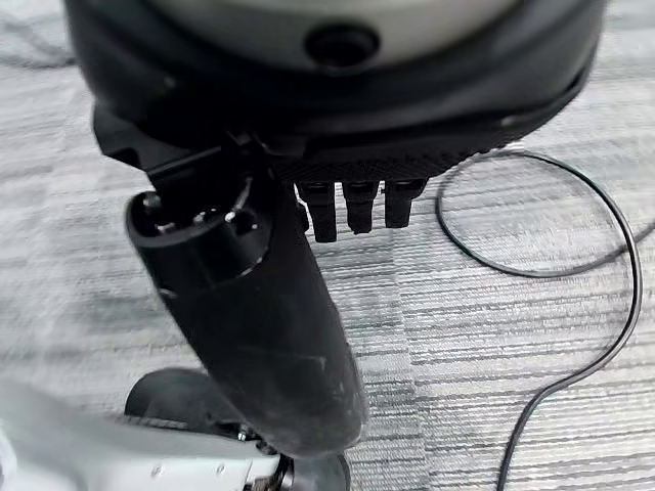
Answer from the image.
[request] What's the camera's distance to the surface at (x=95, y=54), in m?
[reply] 0.046 m
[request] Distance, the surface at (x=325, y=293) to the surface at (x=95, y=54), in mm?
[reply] 62 mm
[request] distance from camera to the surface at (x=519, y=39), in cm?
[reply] 4.0 cm
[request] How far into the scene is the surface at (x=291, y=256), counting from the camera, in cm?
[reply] 6.6 cm
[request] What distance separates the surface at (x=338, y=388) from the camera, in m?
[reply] 0.085 m
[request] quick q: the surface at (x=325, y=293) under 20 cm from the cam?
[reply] yes
